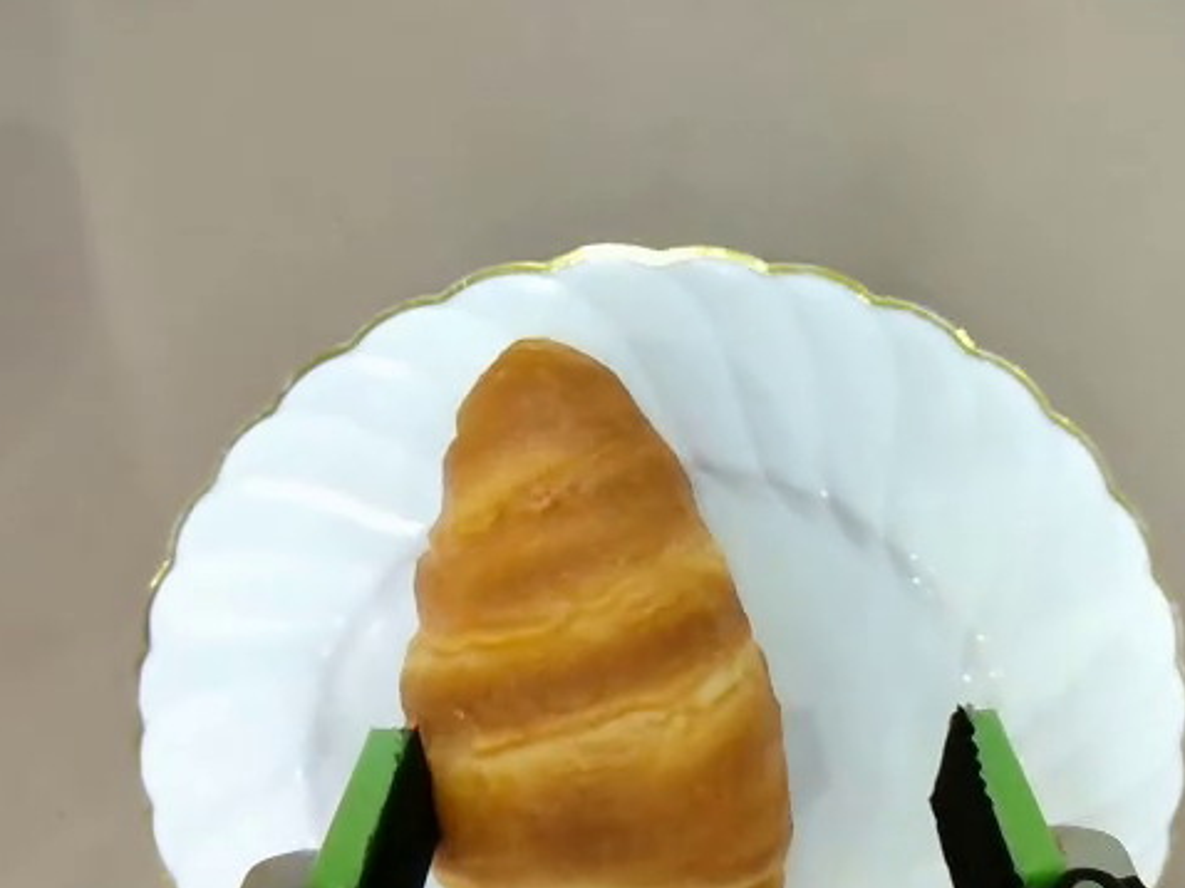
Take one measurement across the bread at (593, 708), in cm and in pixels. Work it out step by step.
Physical size ≈ 5.6 cm
Edge pixels: (424, 742), (767, 674)
Size in the image = √((767 - 424)² + (742 - 674)²) = 350 px
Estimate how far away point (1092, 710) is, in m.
0.162
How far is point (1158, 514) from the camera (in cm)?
16.6
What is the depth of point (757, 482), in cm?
16.4
